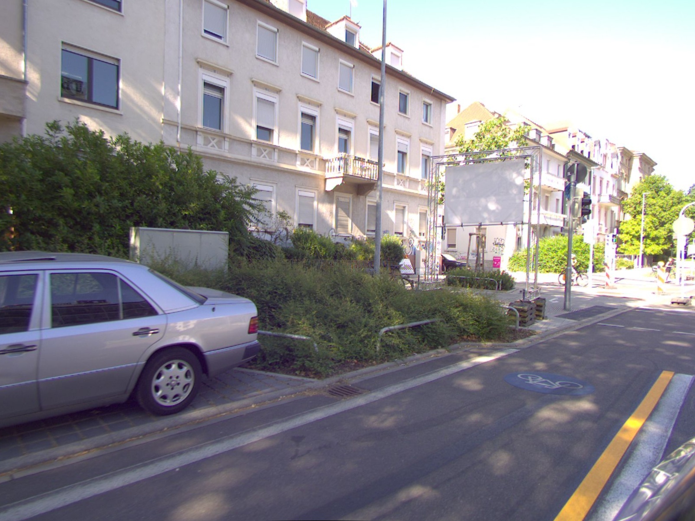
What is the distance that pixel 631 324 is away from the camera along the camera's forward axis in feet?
33.2

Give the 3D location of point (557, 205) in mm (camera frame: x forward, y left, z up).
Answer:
(45693, -21544, 5491)

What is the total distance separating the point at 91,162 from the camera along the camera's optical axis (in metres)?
10.2

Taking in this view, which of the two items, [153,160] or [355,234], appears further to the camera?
[355,234]

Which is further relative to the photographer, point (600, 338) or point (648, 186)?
point (648, 186)

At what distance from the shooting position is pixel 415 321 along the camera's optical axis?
23.9 ft

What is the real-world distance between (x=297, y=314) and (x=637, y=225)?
64.5 metres

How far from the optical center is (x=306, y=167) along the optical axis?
812 inches

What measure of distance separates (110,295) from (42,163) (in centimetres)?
693

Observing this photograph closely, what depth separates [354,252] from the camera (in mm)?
20024

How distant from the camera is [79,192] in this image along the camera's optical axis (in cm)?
967

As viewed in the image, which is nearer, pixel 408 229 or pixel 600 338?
pixel 600 338

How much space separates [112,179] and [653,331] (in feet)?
40.8

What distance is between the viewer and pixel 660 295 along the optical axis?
1875cm

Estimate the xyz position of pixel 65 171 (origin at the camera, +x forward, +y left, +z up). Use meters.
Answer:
(9.57, 6.51, 1.99)

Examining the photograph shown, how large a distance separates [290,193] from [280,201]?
70 centimetres

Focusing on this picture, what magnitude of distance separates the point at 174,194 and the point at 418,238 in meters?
18.9

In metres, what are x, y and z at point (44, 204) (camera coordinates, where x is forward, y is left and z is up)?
(9.18, 6.75, 1.20)

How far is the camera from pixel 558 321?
10218 millimetres

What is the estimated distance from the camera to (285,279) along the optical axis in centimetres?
815

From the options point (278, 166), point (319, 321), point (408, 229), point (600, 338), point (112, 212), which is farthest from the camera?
point (408, 229)

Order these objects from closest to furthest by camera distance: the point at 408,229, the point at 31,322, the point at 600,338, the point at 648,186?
1. the point at 31,322
2. the point at 600,338
3. the point at 408,229
4. the point at 648,186

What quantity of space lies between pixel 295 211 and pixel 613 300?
42.7 feet
